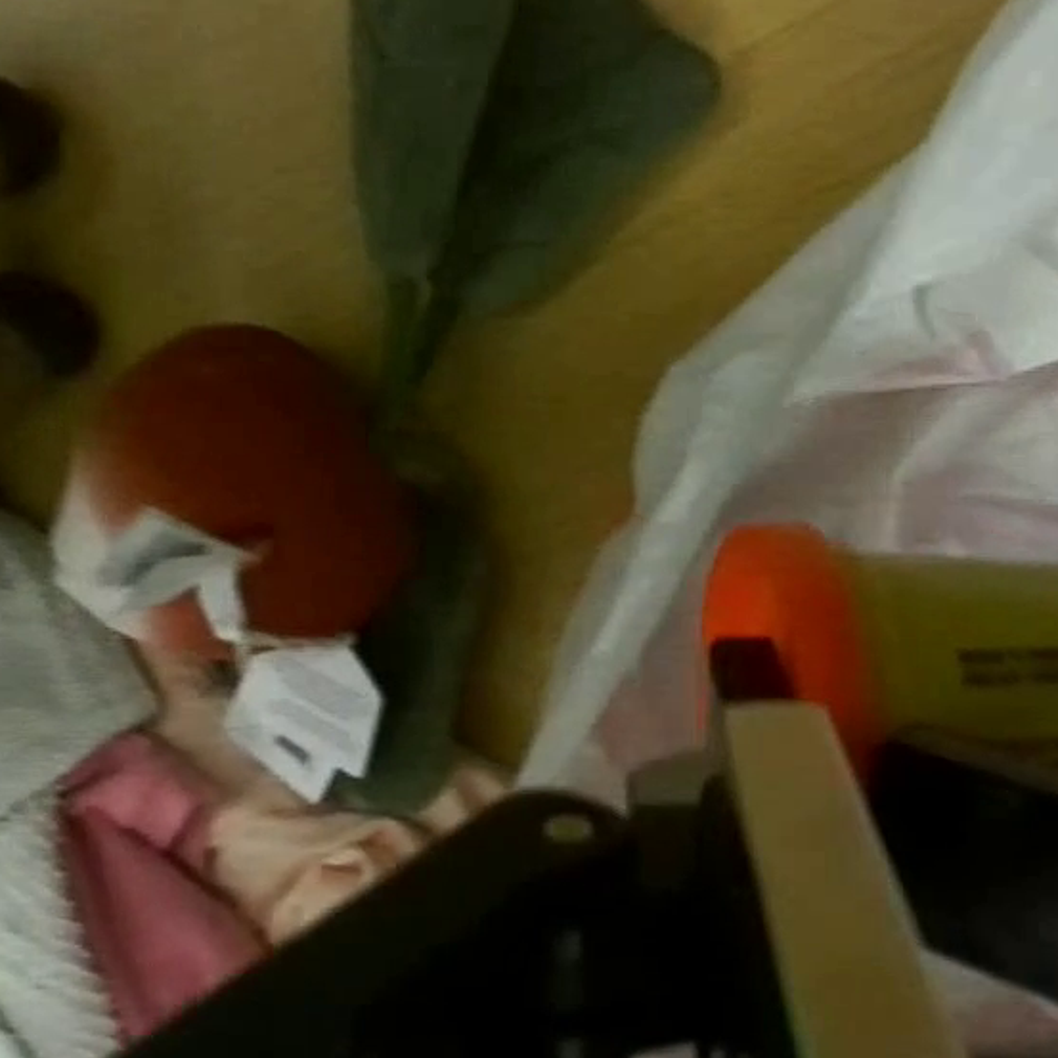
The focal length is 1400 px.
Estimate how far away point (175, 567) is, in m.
0.282
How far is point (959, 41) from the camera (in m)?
0.303
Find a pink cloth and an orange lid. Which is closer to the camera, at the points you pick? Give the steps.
Pink cloth: at (171, 938), depth ≈ 36.1 cm
Orange lid: at (773, 594), depth ≈ 16.2 cm
Depths: 16.2 < 36.1
Closer to the camera: orange lid
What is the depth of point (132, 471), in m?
0.299
